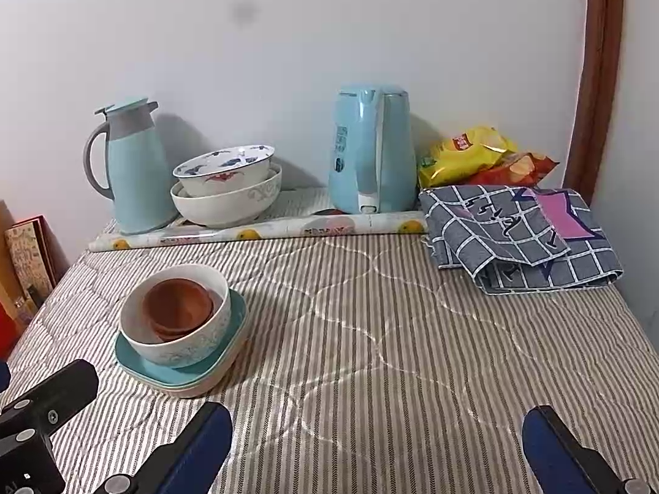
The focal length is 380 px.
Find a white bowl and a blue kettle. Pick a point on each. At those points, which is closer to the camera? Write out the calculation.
White bowl: pixel (191, 349), depth ~ 31.4 cm
Blue kettle: pixel (371, 174), depth ~ 49.7 cm
Comparison: 31.4 < 49.7
Answer: white bowl
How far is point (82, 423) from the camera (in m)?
0.297
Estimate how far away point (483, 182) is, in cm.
58.3
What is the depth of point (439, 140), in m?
0.667
